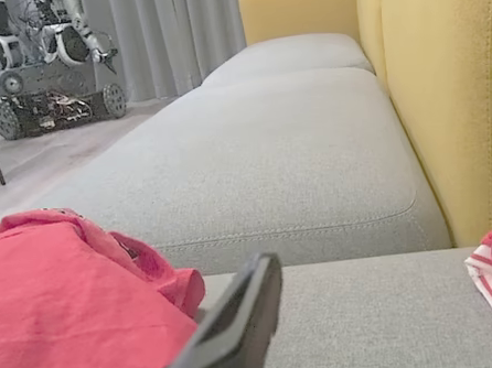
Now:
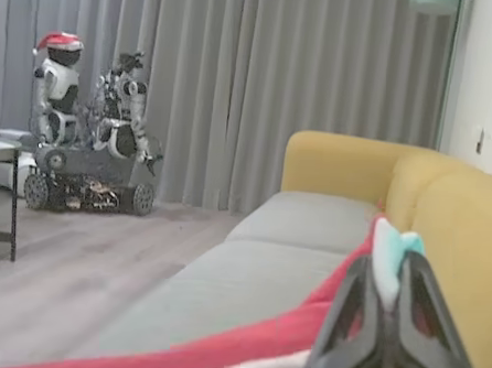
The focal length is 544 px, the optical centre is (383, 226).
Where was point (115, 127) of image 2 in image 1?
[57, 32]
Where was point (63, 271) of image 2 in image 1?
[55, 179]
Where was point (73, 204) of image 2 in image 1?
[47, 123]
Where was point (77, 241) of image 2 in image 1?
[63, 153]
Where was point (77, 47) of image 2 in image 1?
out of view
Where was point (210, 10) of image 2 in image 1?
out of view
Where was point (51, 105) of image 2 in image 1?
out of view
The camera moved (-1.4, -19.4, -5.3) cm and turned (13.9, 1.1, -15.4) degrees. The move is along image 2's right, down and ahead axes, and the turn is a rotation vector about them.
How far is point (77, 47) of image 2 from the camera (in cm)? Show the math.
Same point in image 1: out of view, so can't triangulate
Depth ≈ 335.1 cm
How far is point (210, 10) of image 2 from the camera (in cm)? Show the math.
Same point in image 1: out of view, so can't triangulate
Depth ≈ 357.4 cm
